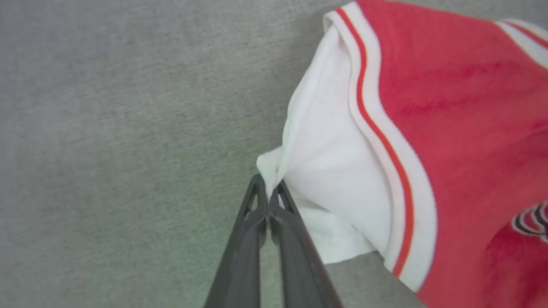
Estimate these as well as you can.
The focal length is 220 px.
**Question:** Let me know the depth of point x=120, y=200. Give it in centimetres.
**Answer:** 14.2 cm

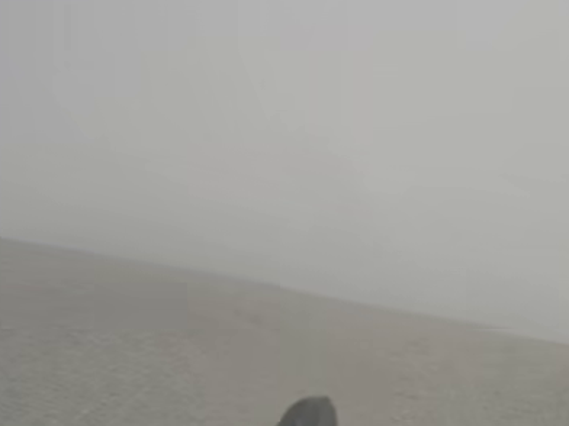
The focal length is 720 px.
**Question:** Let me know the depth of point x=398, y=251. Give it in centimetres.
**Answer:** 65.0 cm

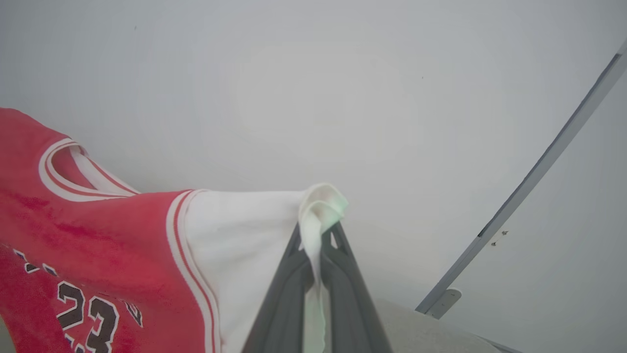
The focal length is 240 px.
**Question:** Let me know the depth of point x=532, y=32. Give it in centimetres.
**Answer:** 32.1 cm

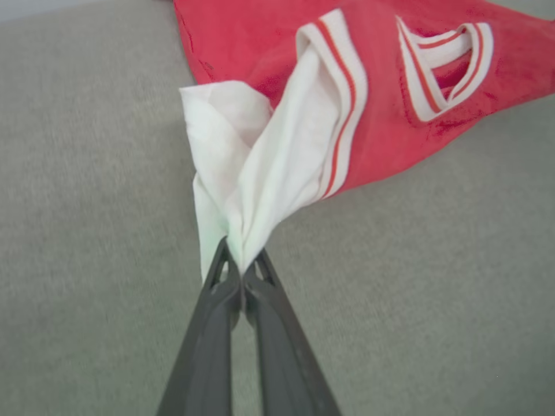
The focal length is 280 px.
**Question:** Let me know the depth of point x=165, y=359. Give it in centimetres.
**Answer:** 15.8 cm

